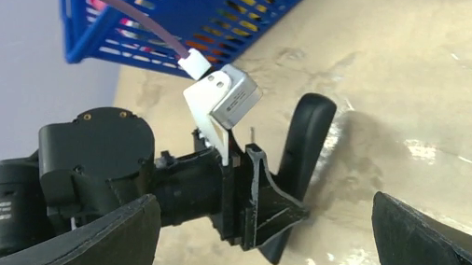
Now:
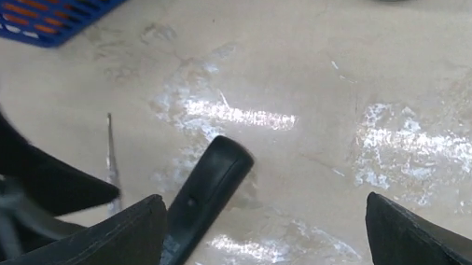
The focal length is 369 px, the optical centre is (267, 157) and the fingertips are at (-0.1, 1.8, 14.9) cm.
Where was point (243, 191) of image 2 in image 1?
[369, 185]
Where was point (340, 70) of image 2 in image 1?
[460, 60]
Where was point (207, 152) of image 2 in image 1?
[334, 152]
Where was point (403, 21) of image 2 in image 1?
out of view
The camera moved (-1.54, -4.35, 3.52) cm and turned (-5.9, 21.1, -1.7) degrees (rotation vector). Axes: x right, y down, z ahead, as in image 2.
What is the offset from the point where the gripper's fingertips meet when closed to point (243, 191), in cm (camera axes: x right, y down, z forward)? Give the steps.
In image 1: (369, 185)
Lens distortion: small
Without the rotation = (369, 185) rotated by (5.9, -21.1, 1.7) degrees = (230, 147)
Disparity in y = 147 - 191 = -44 px
Pixels from centre = 147 - 157 = -10 px
Depth = (focal length * move down - pixels from centre * move ahead) / disparity = (369 * (-4.35) - (-10) * 3.52) / (-44) = (-1605.15 - (-35.2)) / (-44) = -1569.95 / (-44) = 35.7 cm
Right of the camera = (x - centre x) * depth / focal length = (243 - 267) * 35.7 / 369 = -2.3 cm
Down from the camera = (y - centre y) * depth / focal length = (191 - 157) * 35.7 / 369 = 3.3 cm
Offset = (right, down, depth) - fingertips = (-2.3, 3.3, 35.7) - (-0.1, 1.8, 14.9) = (-2.2, 1.5, 20.8) cm
Between the fingers? no
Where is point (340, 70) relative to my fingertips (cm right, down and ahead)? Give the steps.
In image 1: (460, 60)
Lens distortion: small
Without the rotation = (460, 60) rotated by (5.9, -21.1, 1.7) degrees = (315, 35)
Disparity in y = 35 - 70 = -35 px
Pixels from centre = 35 - 157 = -122 px
Depth = (focal length * move down - pixels from centre * move ahead) / disparity = (369 * (-4.35) - (-122) * 3.52) / (-35) = (-1605.15 - (-429.44)) / (-35) = -1175.71 / (-35) = 33.6 cm
Right of the camera = (x - centre x) * depth / focal length = (340 - 267) * 33.6 / 369 = 6.6 cm
Down from the camera = (y - centre y) * depth / focal length = (70 - 157) * 33.6 / 369 = -7.9 cm
Offset = (right, down, depth) - fingertips = (6.6, -7.9, 33.6) - (-0.1, 1.8, 14.9) = (6.7, -9.7, 18.7) cm
Between the fingers? no
